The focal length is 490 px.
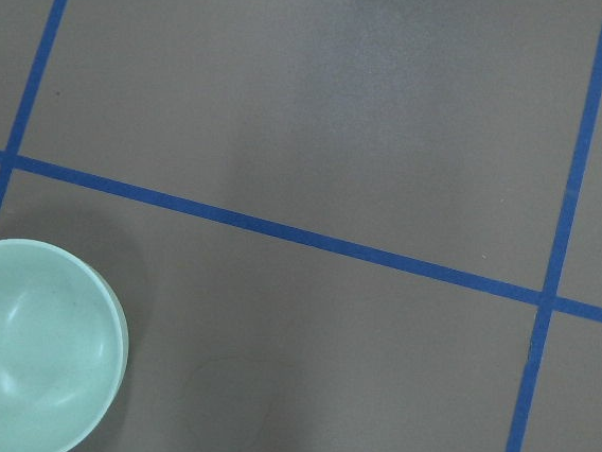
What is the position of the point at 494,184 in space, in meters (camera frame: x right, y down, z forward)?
(0.138, -0.030, 0.350)

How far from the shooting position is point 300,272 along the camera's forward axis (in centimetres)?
34.8

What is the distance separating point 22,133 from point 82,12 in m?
0.101

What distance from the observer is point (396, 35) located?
36.1 cm

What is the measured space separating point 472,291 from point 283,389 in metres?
0.149

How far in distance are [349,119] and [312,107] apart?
1.12 inches

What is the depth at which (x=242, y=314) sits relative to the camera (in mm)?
346

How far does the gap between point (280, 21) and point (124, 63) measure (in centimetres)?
12.0

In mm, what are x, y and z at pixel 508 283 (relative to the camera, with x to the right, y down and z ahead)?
(145, 41, 344)

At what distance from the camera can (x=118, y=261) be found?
13.82 inches

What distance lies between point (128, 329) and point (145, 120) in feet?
0.499

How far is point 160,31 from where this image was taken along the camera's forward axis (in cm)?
36.5

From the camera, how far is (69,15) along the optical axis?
36.8 cm

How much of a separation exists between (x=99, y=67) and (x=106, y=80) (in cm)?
1.1

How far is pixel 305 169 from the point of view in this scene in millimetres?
354

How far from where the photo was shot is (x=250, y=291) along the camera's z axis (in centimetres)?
34.7

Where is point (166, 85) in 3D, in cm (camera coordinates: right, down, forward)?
(-9.9, -10.4, 36.2)

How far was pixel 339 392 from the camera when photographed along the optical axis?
0.340m
